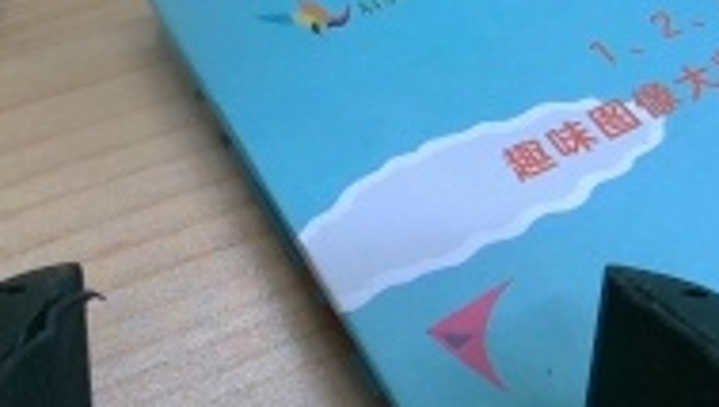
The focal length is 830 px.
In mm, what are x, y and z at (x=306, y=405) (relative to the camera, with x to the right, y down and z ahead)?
(-8, 29, 118)

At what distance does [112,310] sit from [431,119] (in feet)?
0.194

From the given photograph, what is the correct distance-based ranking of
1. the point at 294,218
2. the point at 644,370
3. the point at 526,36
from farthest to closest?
the point at 526,36
the point at 294,218
the point at 644,370

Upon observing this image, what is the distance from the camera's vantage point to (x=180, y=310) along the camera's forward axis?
0.407 feet

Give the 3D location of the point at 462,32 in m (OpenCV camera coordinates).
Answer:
(0.017, -0.029, 0.147)

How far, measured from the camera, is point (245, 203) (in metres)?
0.140

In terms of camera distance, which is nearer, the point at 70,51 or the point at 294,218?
the point at 294,218

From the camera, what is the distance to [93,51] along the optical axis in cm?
15.5

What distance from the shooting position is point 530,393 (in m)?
0.113

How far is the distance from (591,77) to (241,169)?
0.196 feet

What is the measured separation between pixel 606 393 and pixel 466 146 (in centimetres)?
5.3

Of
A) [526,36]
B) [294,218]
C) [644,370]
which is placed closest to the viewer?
[644,370]

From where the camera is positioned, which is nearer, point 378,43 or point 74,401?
point 74,401

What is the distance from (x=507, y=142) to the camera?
135mm

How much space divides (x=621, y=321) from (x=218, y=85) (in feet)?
0.263

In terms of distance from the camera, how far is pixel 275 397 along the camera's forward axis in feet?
0.388

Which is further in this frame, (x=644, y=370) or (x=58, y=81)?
(x=58, y=81)

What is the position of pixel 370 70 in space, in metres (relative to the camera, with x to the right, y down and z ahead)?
(0.001, -0.022, 0.143)

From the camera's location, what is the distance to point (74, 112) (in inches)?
5.69

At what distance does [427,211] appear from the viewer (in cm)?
12.8

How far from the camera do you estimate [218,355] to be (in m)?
0.120

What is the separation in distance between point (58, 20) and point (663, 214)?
11.4 cm

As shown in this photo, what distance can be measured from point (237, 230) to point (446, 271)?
0.036 m
